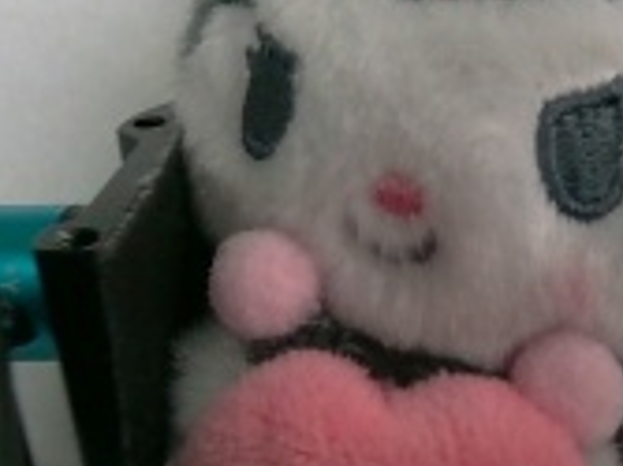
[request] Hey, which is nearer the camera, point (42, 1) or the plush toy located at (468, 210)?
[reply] The plush toy located at (468, 210)
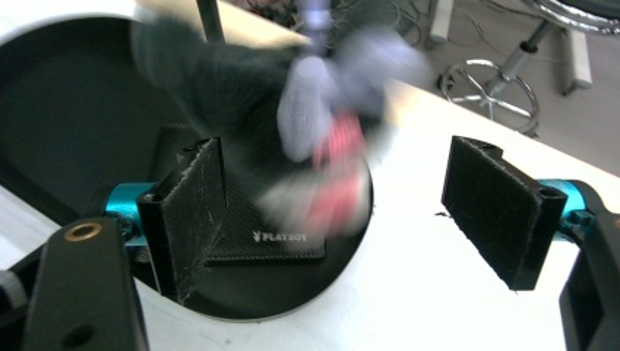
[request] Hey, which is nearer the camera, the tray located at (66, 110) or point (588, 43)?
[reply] The tray located at (66, 110)
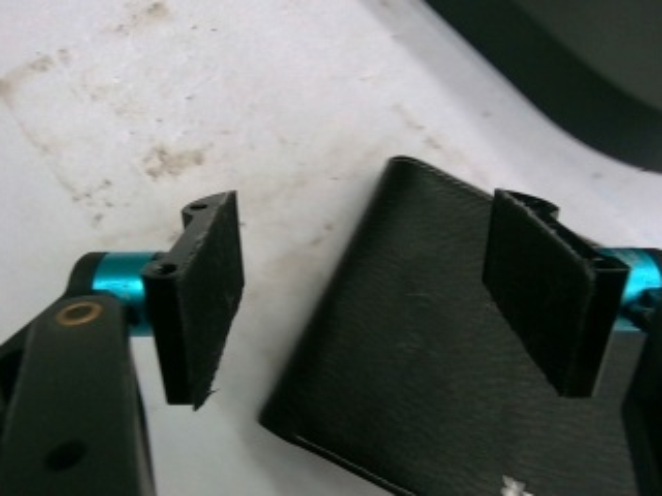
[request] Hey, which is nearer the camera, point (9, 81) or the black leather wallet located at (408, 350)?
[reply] The black leather wallet located at (408, 350)
